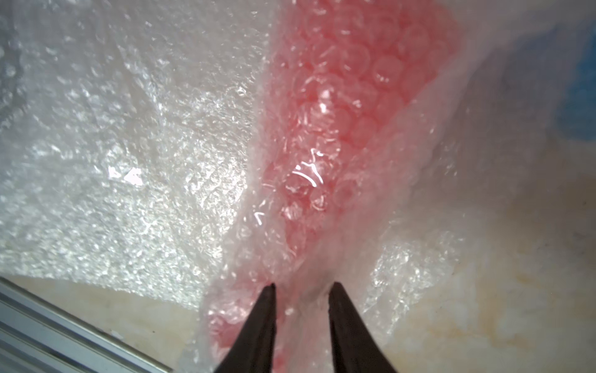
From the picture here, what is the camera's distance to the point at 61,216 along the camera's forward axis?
0.176 metres

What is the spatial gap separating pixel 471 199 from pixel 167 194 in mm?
247

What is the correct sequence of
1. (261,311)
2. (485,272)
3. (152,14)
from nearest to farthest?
(261,311)
(152,14)
(485,272)

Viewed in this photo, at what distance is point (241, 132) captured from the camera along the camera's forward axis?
0.524 ft

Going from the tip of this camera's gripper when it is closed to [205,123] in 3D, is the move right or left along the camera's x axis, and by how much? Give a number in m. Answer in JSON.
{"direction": "left", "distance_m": 0.072}

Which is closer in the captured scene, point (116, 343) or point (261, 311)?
point (261, 311)

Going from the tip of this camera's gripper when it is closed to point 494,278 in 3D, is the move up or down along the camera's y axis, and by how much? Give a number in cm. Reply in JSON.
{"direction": "down", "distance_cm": 2.6}

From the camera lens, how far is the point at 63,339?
0.206 meters

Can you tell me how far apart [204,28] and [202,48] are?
0.013m

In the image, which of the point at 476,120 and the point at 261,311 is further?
the point at 476,120

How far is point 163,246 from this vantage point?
0.591 ft

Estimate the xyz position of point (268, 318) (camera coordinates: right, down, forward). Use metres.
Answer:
(-0.011, 0.045, 0.075)

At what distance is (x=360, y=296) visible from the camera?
181mm

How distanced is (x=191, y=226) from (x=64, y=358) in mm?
198

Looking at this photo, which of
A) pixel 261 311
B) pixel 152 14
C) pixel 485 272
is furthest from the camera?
pixel 485 272

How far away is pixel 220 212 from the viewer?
17.2 cm

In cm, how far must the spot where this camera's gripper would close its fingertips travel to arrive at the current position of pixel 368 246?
9.6

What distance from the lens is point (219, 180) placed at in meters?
0.168

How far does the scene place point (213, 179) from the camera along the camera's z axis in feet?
0.550

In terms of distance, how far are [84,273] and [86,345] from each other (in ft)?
0.257

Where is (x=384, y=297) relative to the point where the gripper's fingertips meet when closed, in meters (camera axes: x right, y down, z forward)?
(0.074, 0.041, 0.087)

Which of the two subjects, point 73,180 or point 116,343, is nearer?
point 73,180

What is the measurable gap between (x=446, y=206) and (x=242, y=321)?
0.626 feet

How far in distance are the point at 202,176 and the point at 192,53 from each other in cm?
8.4

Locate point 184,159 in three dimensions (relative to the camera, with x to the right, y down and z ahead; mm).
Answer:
(-91, -18, 165)

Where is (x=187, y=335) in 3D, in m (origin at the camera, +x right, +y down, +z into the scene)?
(-0.107, 0.134, 0.198)

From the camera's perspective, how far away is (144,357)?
20.7cm
